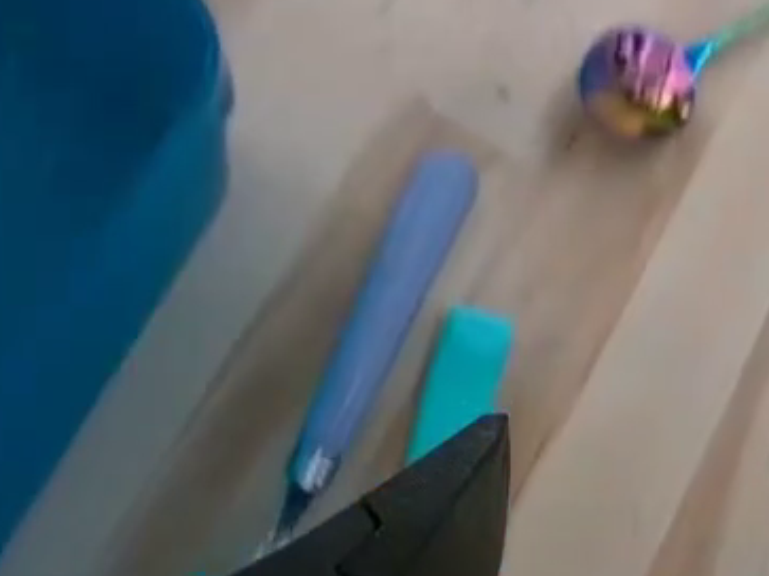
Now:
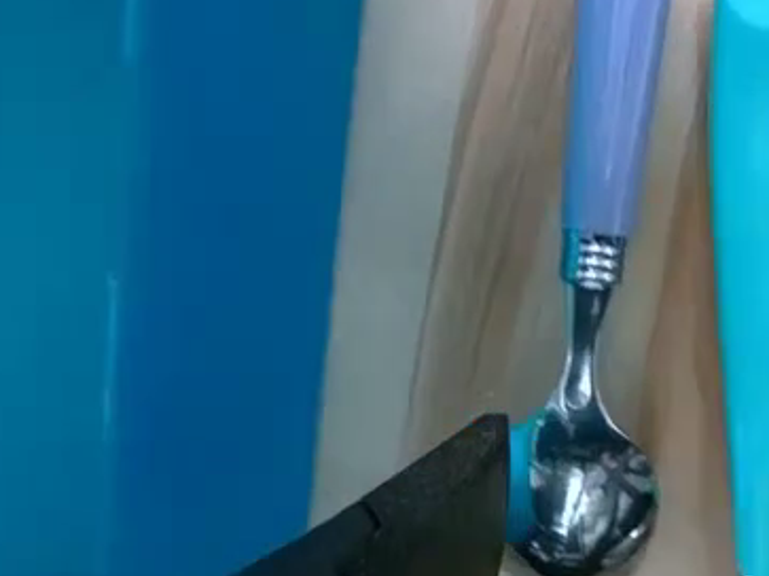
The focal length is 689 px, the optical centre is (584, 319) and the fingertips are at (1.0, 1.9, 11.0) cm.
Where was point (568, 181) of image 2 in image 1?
[315, 406]
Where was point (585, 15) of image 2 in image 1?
[361, 301]
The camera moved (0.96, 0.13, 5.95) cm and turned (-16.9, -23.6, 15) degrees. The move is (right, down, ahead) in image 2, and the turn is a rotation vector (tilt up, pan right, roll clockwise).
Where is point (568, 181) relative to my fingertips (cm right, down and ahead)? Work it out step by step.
Same point in image 1: (315, 406)
Lens distortion: small
Corrected for the turn = (315, 406) rotated by (16.9, 23.6, -15) degrees = (614, 228)
Shift in y = 228 - 181 = 47 px
Pixels from centre = 228 - 319 = -91 px
Depth = (focal length * move down - pixels from centre * move ahead) / shift = (689 * 0.13 - (-91) * 5.95) / 47 = (89.57 - (-541.45)) / 47 = 631.02 / 47 = 13.4 cm
Right of the camera = (x - centre x) * depth / focal length = (568 - 584) * 13.4 / 689 = -0.3 cm
Down from the camera = (y - centre y) * depth / focal length = (181 - 319) * 13.4 / 689 = -2.7 cm
Offset = (right, down, depth) - fingertips = (-0.3, -2.7, 13.4) - (1.0, 1.9, 11.0) = (-1.3, -4.6, 2.4) cm
Between the fingers? no
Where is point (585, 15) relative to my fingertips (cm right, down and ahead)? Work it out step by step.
Same point in image 1: (361, 301)
Lens distortion: small
Corrected for the turn = (361, 301) rotated by (16.9, 23.6, -15) degrees = (624, 117)
Shift in y = 117 - 15 = 102 px
Pixels from centre = 117 - 319 = -202 px
Depth = (focal length * move down - pixels from centre * move ahead) / shift = (689 * 0.13 - (-202) * 5.95) / 102 = (89.57 - (-1201.9)) / 102 = 1291.47 / 102 = 12.7 cm
Right of the camera = (x - centre x) * depth / focal length = (585 - 584) * 12.7 / 689 = 0.0 cm
Down from the camera = (y - centre y) * depth / focal length = (15 - 319) * 12.7 / 689 = -5.6 cm
Offset = (right, down, depth) - fingertips = (0.0, -5.6, 12.7) - (1.0, 1.9, 11.0) = (-1.0, -7.5, 1.7) cm
Between the fingers? no
